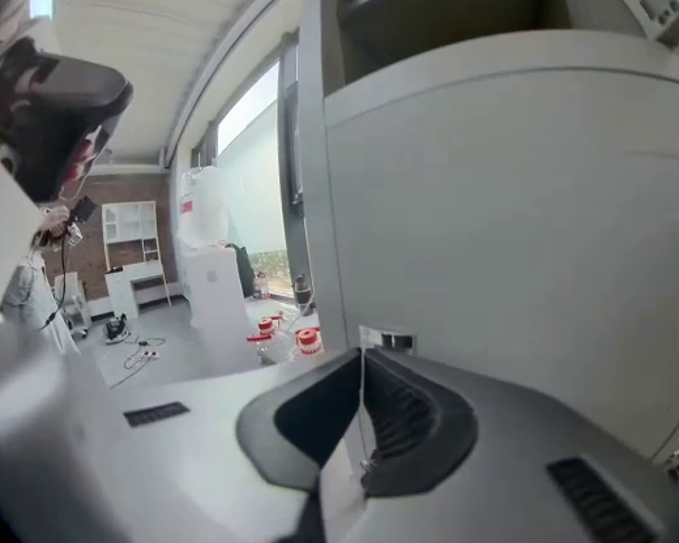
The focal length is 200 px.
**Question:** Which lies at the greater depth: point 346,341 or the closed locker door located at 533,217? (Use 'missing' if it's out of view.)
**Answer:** Point 346,341

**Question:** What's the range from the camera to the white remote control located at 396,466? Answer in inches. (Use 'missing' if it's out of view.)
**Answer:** missing

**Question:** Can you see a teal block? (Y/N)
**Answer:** N

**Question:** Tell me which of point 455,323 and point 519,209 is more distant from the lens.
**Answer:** Point 455,323

